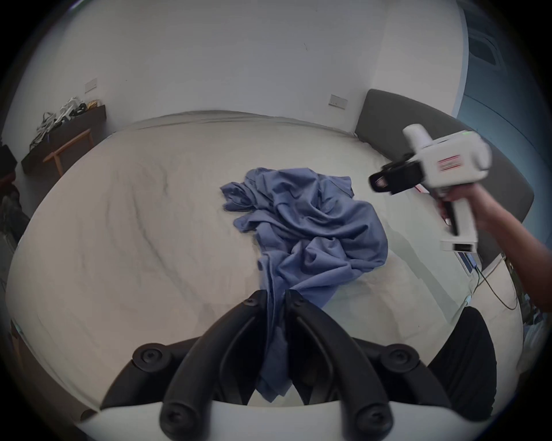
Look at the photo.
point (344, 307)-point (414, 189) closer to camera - Point (344, 307).
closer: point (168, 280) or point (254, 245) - Point (168, 280).
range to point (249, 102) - 1.018 m.
